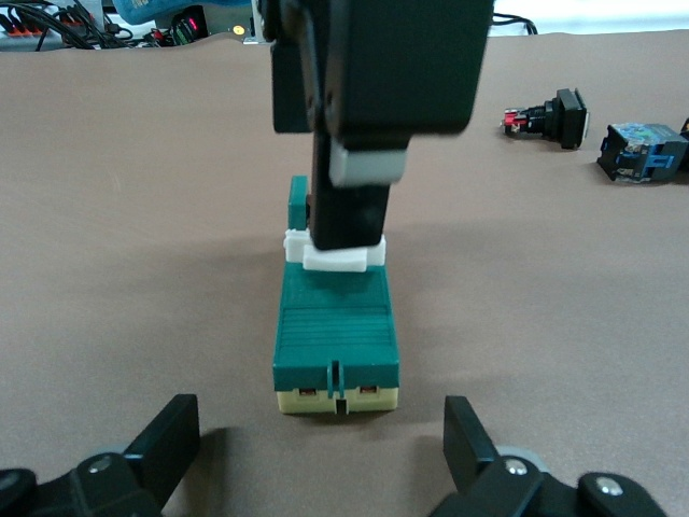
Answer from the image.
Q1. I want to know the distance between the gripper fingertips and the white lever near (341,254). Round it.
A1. about 3 in

